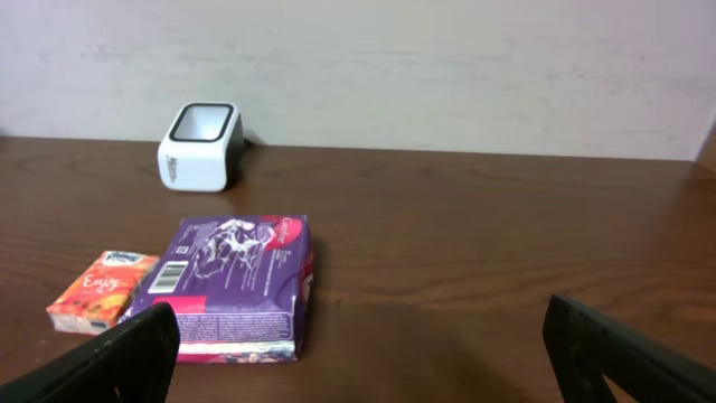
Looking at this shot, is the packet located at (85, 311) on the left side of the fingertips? yes
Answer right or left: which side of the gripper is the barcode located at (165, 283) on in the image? left
